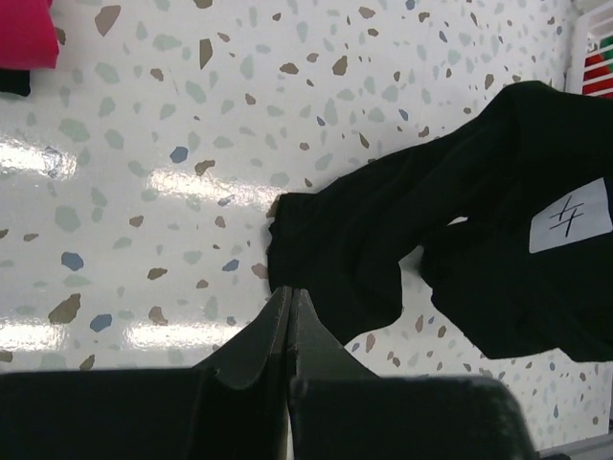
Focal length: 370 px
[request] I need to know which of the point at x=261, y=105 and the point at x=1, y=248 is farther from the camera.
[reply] point at x=261, y=105
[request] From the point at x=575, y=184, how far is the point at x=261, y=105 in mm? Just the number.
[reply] 285
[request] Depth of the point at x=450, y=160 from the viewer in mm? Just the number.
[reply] 330
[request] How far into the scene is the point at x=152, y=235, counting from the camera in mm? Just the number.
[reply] 300
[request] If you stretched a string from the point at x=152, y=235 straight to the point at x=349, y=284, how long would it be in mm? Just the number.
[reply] 179
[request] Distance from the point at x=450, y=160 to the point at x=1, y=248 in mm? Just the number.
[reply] 354
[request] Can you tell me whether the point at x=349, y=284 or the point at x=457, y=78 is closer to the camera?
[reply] point at x=349, y=284
